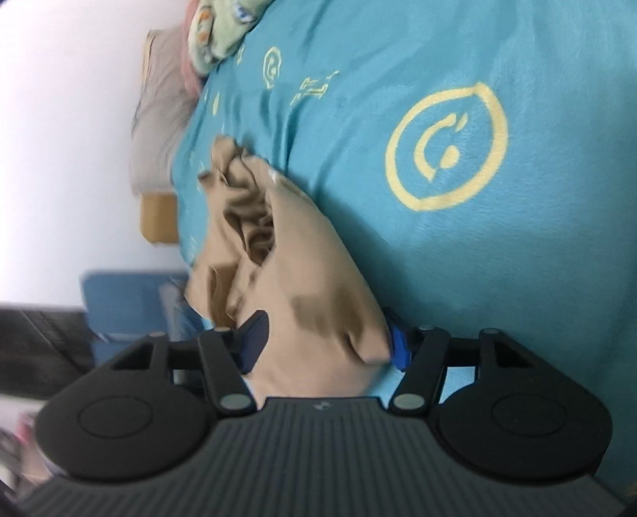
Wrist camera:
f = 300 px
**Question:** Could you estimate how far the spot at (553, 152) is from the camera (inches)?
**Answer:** The depth is 3.2 in.

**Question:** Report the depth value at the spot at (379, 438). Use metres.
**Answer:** That's 0.045 m.

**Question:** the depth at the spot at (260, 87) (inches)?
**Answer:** I'd say 15.1 in.

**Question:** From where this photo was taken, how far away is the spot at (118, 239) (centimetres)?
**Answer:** I'd say 110.8 cm.

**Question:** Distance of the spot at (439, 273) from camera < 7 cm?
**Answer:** no

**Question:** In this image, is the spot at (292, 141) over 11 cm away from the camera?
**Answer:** yes

